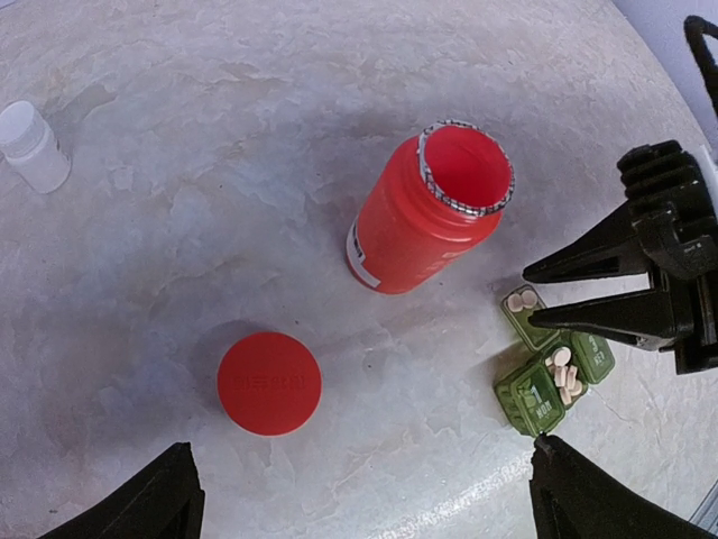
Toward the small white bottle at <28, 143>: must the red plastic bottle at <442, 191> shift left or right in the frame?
left
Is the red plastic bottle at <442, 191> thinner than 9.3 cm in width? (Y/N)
Y
